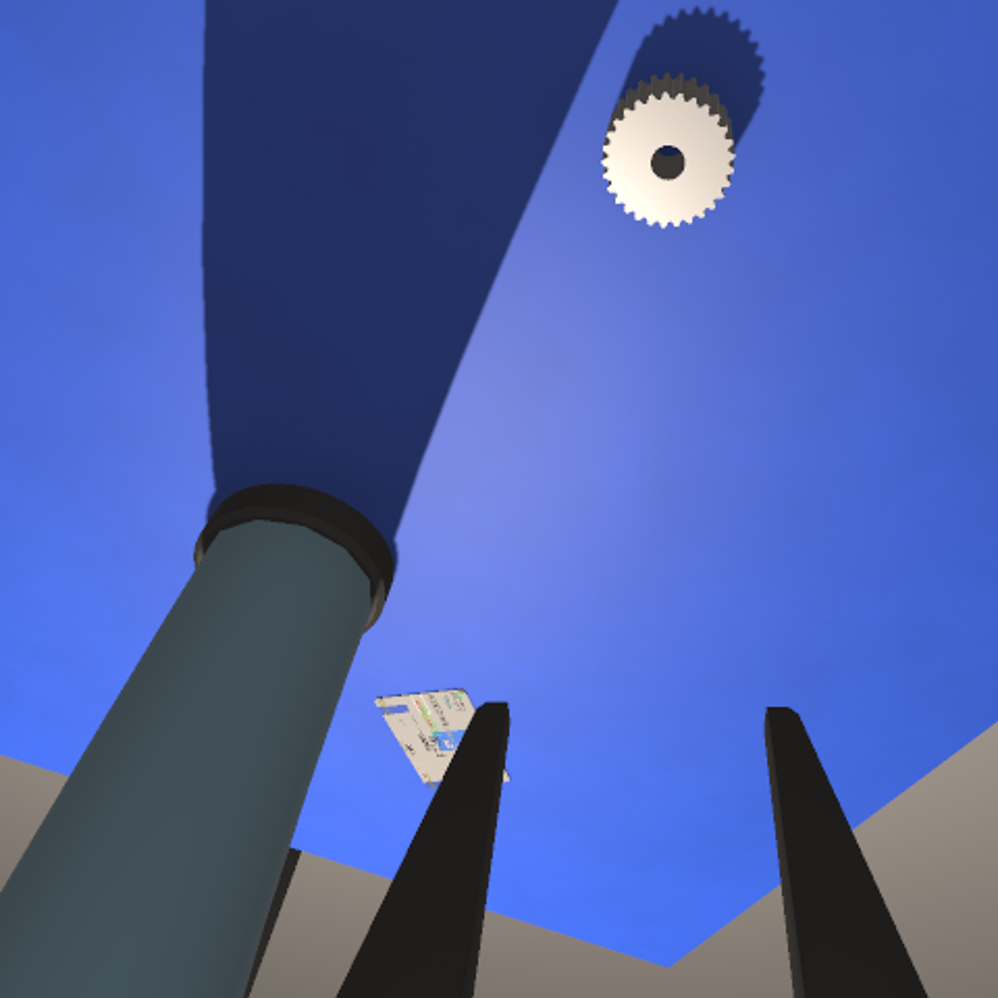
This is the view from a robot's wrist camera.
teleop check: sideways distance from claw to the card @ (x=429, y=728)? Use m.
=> left by 0.117 metres
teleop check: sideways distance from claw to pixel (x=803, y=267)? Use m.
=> right by 0.060 metres
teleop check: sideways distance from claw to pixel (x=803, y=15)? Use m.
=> right by 0.049 metres
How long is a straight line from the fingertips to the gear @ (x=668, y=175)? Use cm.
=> approximately 22.0 centimetres
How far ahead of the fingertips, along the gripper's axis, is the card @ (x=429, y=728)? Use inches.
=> approximately 9.3 inches
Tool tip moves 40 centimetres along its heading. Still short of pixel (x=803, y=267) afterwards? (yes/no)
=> no
